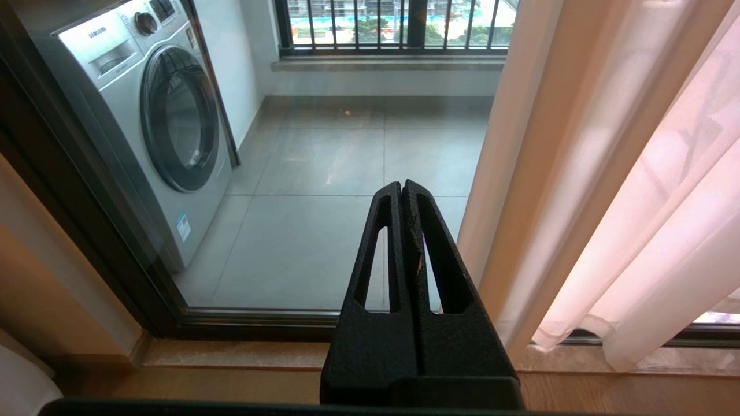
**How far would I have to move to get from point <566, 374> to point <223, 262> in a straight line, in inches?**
Roughly 44.8 in.

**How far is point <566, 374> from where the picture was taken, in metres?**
Roughly 1.045 m.

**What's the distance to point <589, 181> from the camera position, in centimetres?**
Roughly 49.1 cm.

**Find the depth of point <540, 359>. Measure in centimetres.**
Roughly 107.5 cm.

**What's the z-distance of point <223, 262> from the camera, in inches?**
Roughly 51.3 in.

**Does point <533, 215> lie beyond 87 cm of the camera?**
No.

